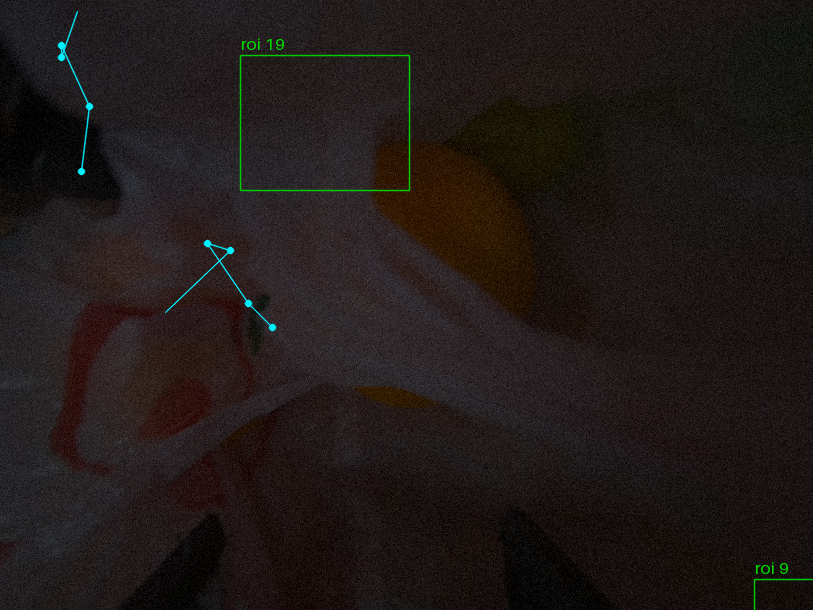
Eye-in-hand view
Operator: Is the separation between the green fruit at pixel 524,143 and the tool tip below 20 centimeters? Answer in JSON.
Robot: {"answer": true}
